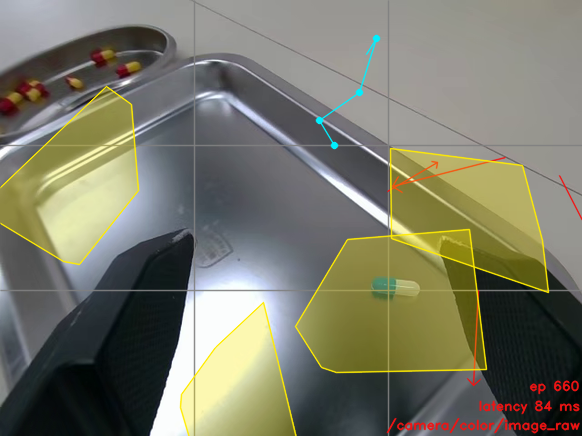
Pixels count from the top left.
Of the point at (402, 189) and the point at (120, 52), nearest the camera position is the point at (402, 189).
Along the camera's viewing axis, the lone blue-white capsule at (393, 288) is 0.170 m out.
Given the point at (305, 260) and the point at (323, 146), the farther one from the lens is the point at (323, 146).
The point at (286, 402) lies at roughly 0.150 m from the camera.
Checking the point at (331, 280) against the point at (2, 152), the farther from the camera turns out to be the point at (2, 152).
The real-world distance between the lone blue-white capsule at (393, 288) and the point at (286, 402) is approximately 0.071 m.
